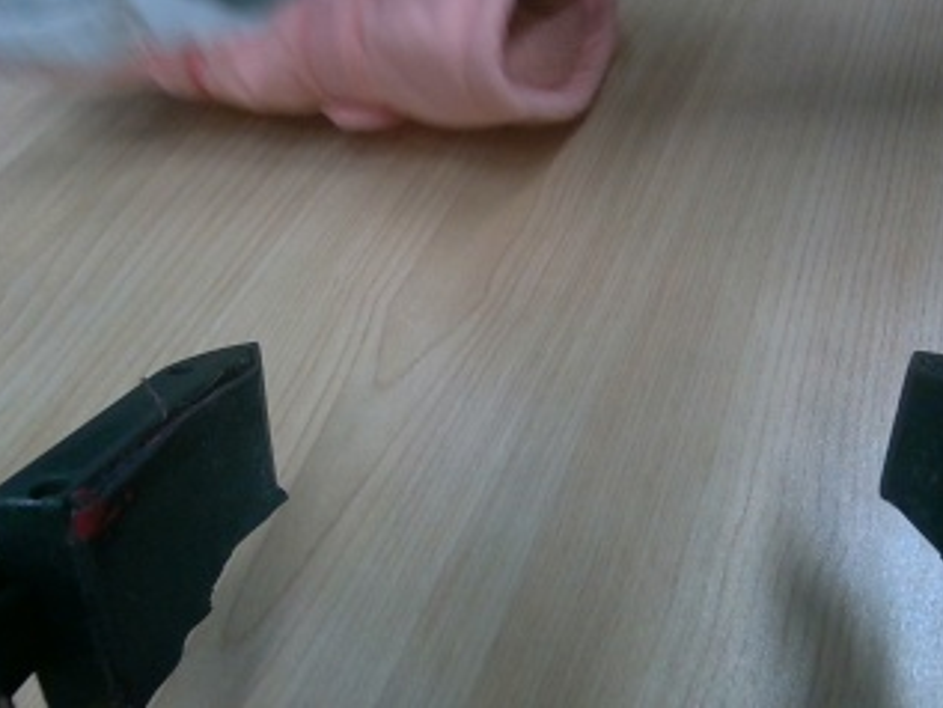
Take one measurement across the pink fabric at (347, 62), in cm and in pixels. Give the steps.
True size: about 13.7 cm
Opposite edges: (144, 62), (608, 62)
Apparent size = 608 - 144 = 464 px
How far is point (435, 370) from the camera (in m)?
0.148
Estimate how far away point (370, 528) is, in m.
0.130
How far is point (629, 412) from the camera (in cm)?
13.4
